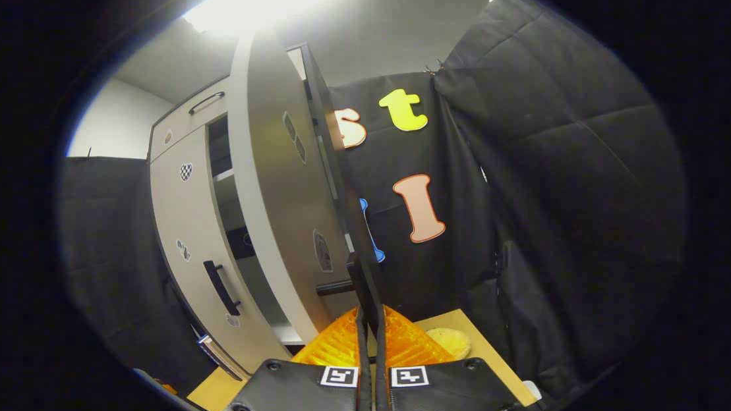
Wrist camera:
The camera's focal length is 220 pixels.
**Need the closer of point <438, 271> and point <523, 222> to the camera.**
Point <523, 222> is closest.

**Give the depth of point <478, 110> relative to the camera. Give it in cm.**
Estimated at 69.8 cm.

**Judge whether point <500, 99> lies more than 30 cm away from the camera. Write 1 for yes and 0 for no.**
1

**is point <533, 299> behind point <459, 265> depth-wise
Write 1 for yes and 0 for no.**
0

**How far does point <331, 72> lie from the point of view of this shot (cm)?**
Point <331, 72> sits about 98.3 cm away.

